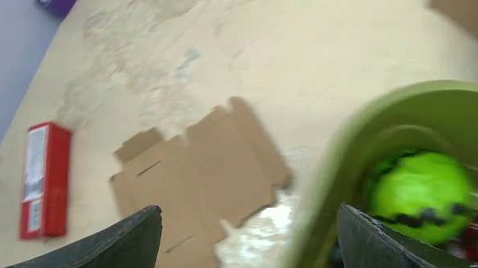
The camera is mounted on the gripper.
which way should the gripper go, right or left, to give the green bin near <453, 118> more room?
left

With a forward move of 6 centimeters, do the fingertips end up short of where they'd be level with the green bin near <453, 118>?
yes

